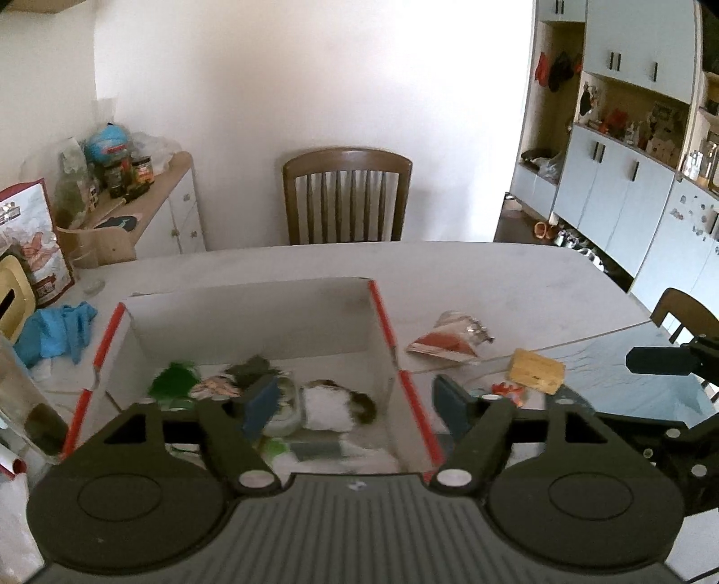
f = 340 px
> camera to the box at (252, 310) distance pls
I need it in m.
0.34
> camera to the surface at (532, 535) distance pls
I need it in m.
0.04
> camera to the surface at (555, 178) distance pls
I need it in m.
2.29
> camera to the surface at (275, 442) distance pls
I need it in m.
0.27
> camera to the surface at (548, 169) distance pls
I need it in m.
2.34
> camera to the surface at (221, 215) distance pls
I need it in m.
1.16
